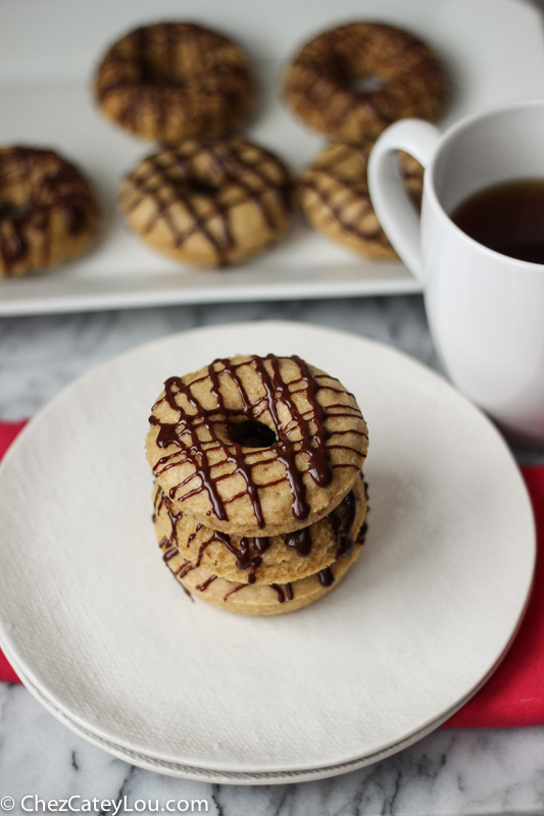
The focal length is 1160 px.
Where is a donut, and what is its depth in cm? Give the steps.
Pixel: (256, 444)
Endpoints: (146, 444), (366, 446)
Span in the image = sqrt((366 - 146)^2 + (446 - 444)^2) = 220 px
Actual span: about 8.1 cm
Depth = focal length * actual span / span in the image = 1160 * 8.1 / 220 = 42.7 cm
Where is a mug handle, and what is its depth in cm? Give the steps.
Pixel: (394, 191)
Endpoints: (402, 119), (408, 268)
Span in the image = sqrt((408 - 402)^2 + (268 - 119)^2) = 149 px
Actual span: about 6.9 cm
Depth = focal length * actual span / span in the image = 1160 * 6.9 / 149 = 53.7 cm
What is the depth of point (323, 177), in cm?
64.4
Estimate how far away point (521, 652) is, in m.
0.465
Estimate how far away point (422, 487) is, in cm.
50.3
